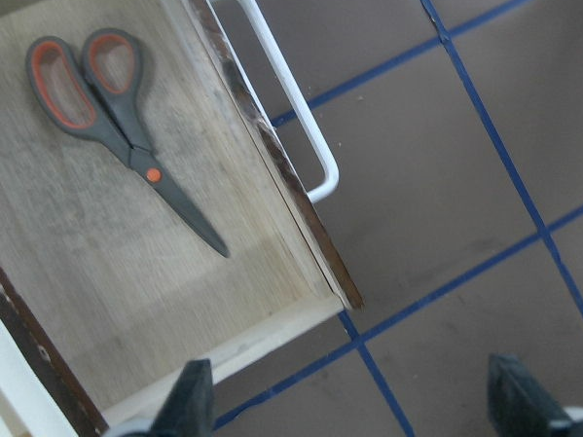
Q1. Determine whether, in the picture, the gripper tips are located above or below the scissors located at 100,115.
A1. In the picture, the gripper tips are below the scissors located at 100,115.

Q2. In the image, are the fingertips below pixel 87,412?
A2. No.

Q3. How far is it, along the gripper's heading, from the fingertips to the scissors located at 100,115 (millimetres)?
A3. Approx. 165 mm.

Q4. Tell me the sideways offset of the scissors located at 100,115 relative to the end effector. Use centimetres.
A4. Just about 16 cm to the left.

